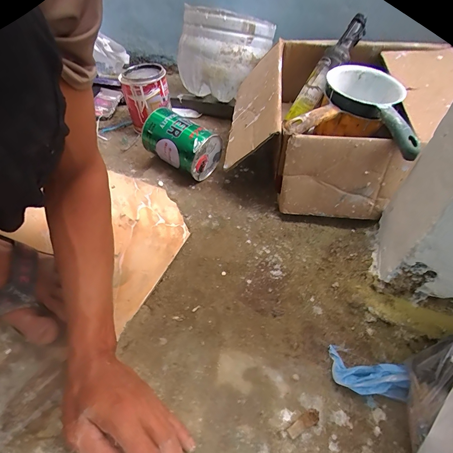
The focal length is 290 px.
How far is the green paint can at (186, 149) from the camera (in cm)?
60.7
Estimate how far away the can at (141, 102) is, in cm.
69.0
